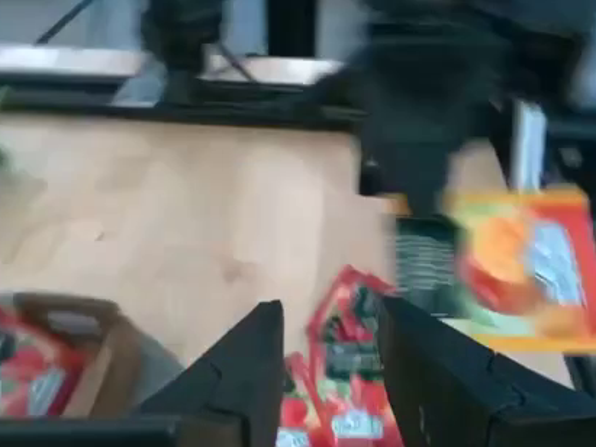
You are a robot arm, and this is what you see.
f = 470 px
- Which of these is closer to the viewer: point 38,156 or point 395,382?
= point 395,382
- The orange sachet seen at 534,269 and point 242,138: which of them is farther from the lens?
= point 242,138
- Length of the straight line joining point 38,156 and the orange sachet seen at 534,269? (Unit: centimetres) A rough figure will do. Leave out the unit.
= 51
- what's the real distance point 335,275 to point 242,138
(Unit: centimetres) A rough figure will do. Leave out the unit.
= 22
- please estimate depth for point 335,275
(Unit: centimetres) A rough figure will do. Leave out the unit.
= 39
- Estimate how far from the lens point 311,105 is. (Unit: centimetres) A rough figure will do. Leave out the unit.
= 54
